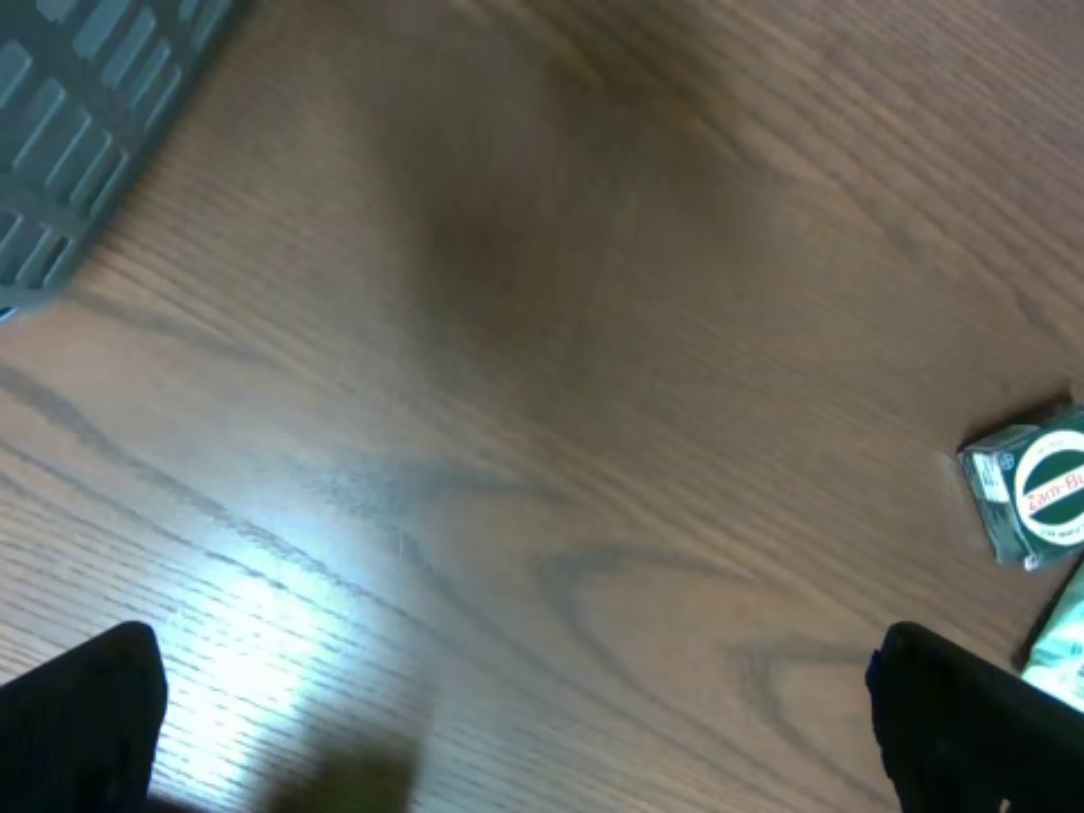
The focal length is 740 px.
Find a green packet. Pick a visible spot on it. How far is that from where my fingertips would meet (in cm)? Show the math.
Where the fingertips would meet: pixel (504, 667), depth ≈ 9.5 cm
Green packet: pixel (1039, 470), depth ≈ 35.2 cm
Ahead = object depth - fingertip depth = 35.2 - 9.5 = 25.7 cm
Right of the fingertips ≈ 25.7 cm
Down from the fingertips ≈ -0.3 cm
Distance = sqrt(ahead^2 + right^2 + down^2) = sqrt(25.7^2 + 25.7^2 + (-0.3)^2) = 36.3 cm
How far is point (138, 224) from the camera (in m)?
0.311
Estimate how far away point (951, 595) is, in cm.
37.3
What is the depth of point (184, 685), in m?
0.318
